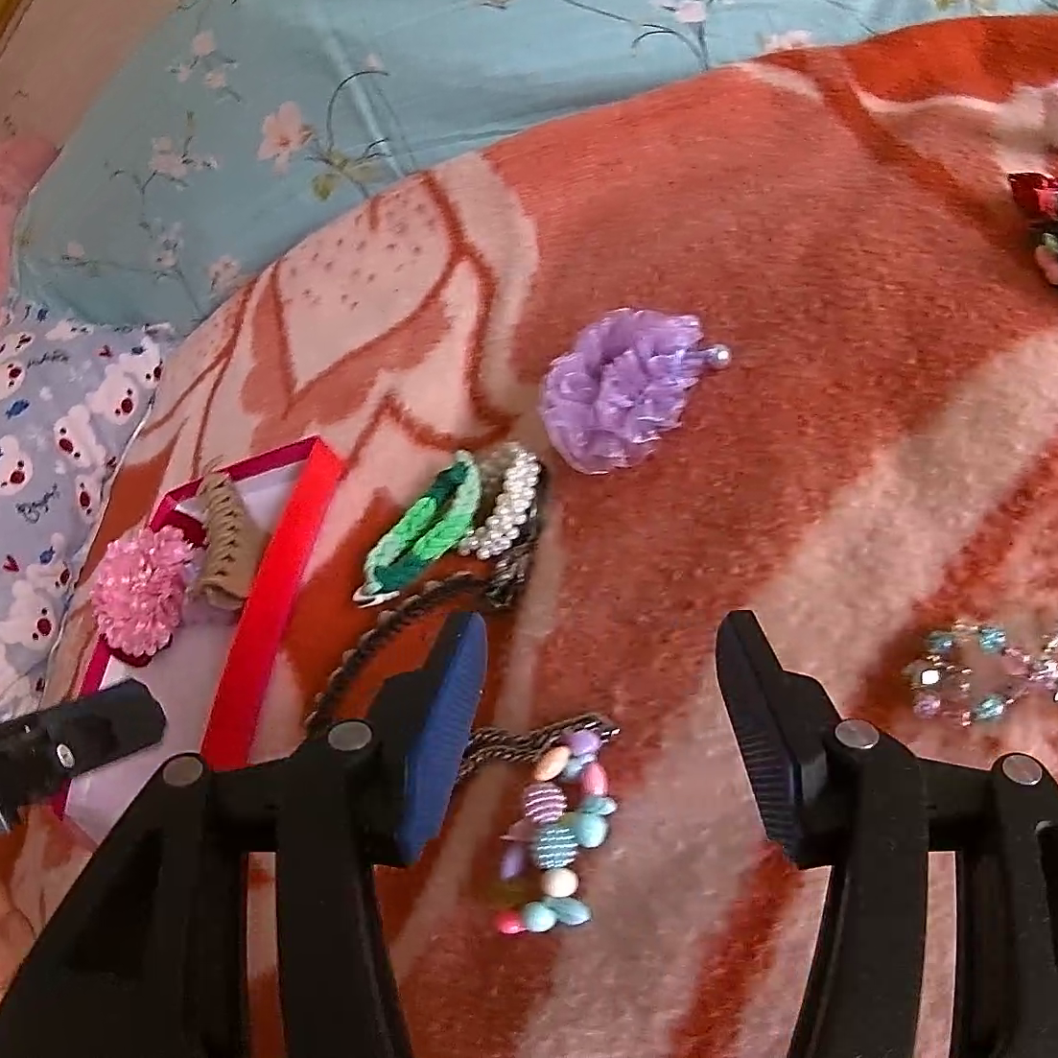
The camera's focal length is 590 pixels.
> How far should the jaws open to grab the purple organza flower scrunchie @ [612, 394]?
82 mm.
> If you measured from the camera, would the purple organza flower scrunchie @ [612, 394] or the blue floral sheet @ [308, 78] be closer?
The purple organza flower scrunchie.
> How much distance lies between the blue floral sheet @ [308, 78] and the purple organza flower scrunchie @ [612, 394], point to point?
419 mm.
